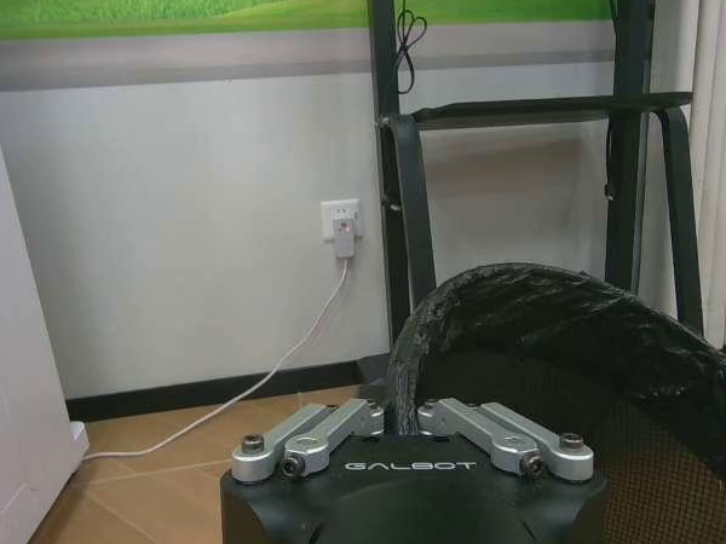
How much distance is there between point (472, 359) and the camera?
292mm

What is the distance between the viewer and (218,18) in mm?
917

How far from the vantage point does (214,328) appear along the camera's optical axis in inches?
40.93

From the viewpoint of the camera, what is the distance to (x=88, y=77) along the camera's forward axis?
903 millimetres

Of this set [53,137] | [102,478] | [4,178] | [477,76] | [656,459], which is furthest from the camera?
[477,76]

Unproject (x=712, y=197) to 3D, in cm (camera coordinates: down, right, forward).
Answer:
(-15.7, 73.9, 99.3)

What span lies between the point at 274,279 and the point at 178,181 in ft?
0.91

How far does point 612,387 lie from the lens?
0.949 ft

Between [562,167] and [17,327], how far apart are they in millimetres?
1076

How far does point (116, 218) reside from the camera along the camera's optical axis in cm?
96.2

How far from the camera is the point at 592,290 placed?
0.27 meters

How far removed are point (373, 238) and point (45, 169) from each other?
65.7cm

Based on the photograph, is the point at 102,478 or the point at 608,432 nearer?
the point at 608,432

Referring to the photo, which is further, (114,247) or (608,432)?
(114,247)

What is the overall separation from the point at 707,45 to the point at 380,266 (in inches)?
31.01

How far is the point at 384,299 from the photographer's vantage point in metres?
1.09

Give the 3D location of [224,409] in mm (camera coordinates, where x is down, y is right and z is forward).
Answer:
(302, -303, 1039)

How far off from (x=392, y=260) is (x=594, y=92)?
616 mm

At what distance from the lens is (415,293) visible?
0.77 m

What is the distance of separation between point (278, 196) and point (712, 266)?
95.1 centimetres

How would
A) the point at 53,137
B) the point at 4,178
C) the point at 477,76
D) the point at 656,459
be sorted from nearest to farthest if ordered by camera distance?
the point at 656,459
the point at 4,178
the point at 53,137
the point at 477,76

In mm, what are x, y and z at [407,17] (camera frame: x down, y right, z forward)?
(-514, 90, 970)

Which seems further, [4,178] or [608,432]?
[4,178]
